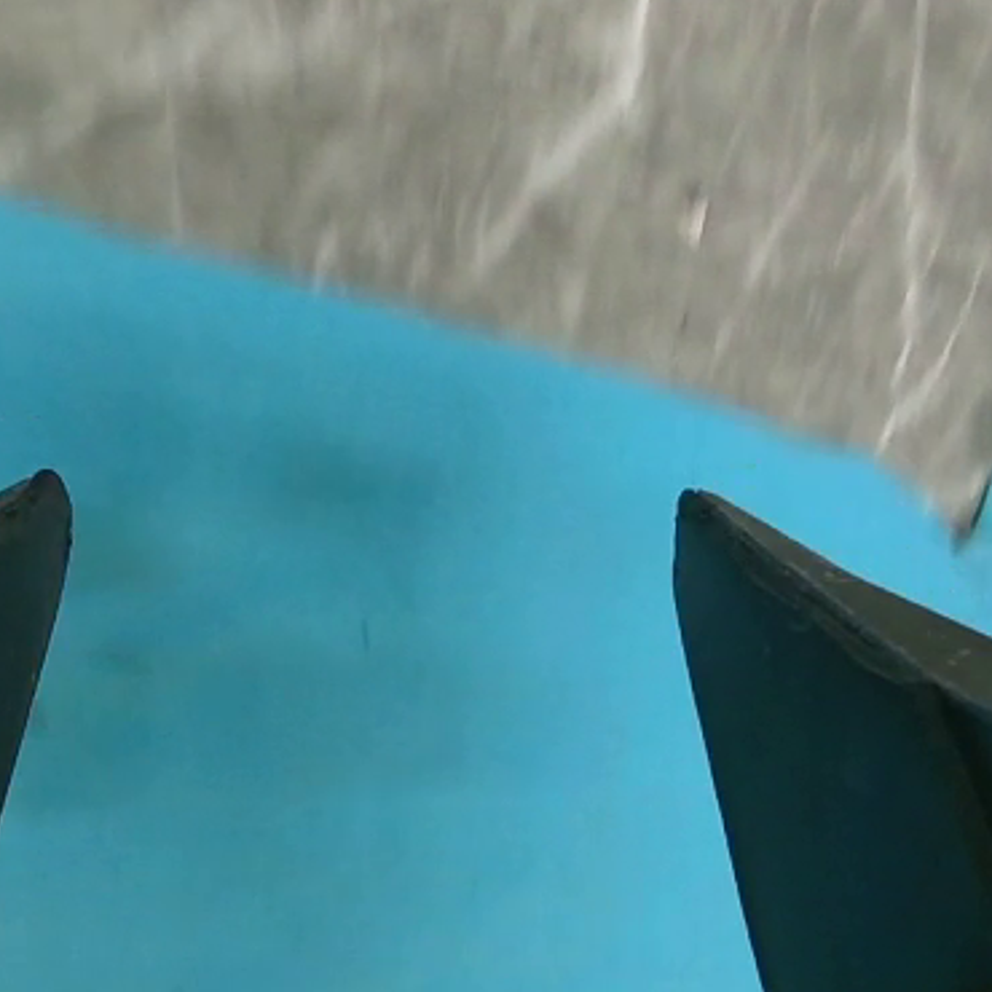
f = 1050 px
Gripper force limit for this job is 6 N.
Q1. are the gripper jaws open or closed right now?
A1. The jaws are open, with a wide gap between them.

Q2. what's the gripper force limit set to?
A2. The gripper force limit is 6 N.

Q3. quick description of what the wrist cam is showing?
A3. Two dark gripper fingers over a plain blue surface, with a greyish, streaky, blurred area along the top.

